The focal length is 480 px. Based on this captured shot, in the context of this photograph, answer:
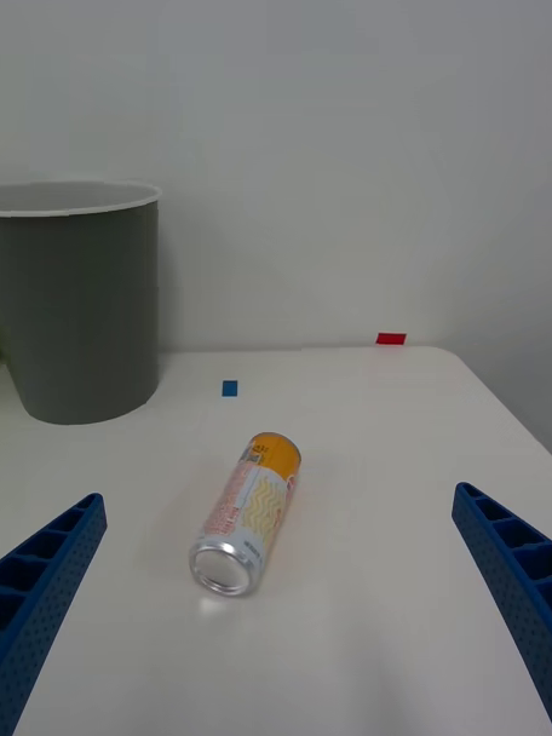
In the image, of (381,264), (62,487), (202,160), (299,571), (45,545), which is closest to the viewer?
(45,545)

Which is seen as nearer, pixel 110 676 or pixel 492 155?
pixel 110 676

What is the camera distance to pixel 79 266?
426mm

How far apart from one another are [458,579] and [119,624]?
0.25 metres

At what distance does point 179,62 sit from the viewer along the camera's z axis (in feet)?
1.69

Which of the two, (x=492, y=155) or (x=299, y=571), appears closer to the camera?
(x=299, y=571)

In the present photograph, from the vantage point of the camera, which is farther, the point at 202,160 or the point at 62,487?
the point at 202,160

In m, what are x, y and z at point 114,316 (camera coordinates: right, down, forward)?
(-0.161, -0.051, 0.473)

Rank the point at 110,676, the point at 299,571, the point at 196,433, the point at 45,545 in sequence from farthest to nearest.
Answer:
1. the point at 196,433
2. the point at 299,571
3. the point at 110,676
4. the point at 45,545

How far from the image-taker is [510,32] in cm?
52.7

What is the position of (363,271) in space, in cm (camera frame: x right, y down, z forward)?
(12.1, -13.3, 65.8)

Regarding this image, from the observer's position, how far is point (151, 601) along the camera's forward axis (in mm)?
335

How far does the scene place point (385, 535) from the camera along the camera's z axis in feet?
1.30

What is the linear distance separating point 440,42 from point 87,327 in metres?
0.49

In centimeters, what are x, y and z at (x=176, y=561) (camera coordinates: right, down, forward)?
(-7.7, 14.9, 36.5)

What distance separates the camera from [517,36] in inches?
20.84

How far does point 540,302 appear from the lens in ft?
2.31

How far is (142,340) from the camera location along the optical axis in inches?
20.48

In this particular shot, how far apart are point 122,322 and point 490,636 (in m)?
0.41

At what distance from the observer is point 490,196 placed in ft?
2.03

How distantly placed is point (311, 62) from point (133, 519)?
0.51 meters

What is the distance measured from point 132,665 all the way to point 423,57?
0.64 m

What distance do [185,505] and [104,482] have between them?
83 millimetres
